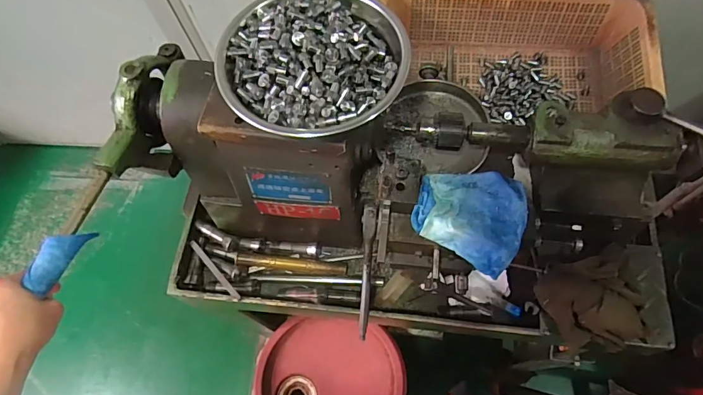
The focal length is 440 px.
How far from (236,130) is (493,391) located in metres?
1.031

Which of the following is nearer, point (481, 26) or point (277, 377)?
point (481, 26)

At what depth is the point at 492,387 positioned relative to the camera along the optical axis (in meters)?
1.133

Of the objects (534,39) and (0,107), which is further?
(0,107)

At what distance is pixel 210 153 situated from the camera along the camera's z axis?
49.5 cm

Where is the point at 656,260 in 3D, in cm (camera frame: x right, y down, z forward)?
(42.6, 8.7, 59.5)

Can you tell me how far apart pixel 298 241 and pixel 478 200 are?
305 millimetres

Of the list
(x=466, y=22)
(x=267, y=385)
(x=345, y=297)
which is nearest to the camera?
(x=345, y=297)

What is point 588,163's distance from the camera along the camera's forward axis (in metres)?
0.465

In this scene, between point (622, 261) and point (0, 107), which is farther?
point (0, 107)

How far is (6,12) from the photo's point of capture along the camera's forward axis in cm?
138.0

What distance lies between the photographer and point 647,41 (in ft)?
2.083

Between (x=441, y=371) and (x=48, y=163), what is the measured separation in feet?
4.961

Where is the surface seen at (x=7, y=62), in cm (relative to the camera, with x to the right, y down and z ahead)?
(-110.2, -43.4, 143.1)

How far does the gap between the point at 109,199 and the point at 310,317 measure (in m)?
0.897

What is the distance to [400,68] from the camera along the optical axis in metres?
0.388

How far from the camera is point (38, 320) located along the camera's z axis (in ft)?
1.287

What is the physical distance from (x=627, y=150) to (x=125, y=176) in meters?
1.496

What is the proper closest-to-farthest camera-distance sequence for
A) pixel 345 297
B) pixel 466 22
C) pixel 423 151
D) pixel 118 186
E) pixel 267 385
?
1. pixel 423 151
2. pixel 345 297
3. pixel 466 22
4. pixel 267 385
5. pixel 118 186

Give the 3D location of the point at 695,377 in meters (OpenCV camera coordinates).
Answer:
(0.784, 0.408, 0.968)

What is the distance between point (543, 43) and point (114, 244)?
134.6cm

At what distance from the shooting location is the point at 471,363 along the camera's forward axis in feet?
3.777

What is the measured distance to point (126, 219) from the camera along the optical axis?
145.6cm
